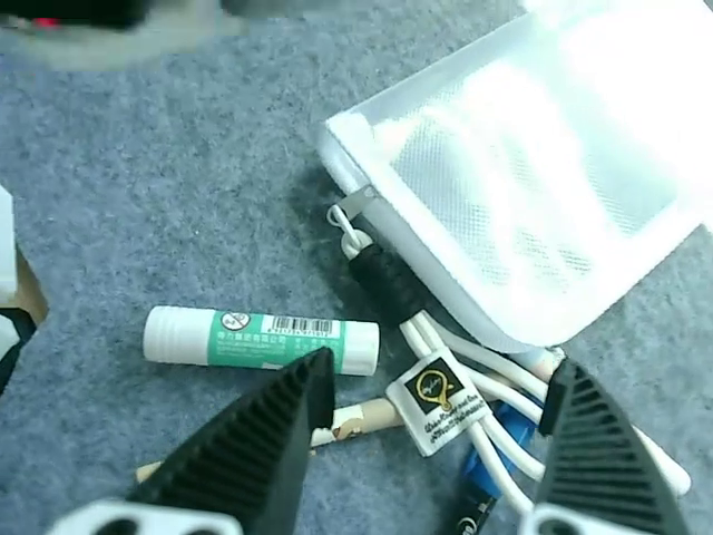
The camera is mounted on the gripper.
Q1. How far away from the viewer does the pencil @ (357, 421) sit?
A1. 17.6 centimeters

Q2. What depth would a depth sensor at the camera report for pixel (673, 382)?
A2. 20.9 centimeters

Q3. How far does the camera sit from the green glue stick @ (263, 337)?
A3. 17.3 centimeters

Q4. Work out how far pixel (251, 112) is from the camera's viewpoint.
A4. 22.5 centimeters

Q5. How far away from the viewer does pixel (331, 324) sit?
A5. 18.0 centimeters

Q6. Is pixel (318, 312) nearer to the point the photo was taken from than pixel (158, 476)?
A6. no

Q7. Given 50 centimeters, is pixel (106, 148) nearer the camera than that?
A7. yes

